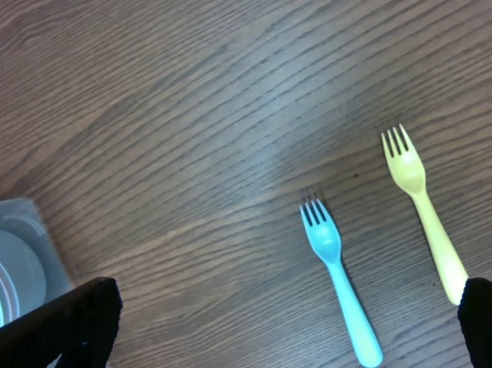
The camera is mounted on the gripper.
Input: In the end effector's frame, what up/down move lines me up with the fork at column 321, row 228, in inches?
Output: It's 3.8 inches down in the gripper's frame.
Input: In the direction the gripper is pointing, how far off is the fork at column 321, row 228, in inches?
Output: It's 6.9 inches.
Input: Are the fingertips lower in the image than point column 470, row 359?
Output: No.
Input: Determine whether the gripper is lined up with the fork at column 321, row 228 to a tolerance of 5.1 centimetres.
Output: No
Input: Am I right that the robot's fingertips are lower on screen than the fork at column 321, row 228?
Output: Yes.
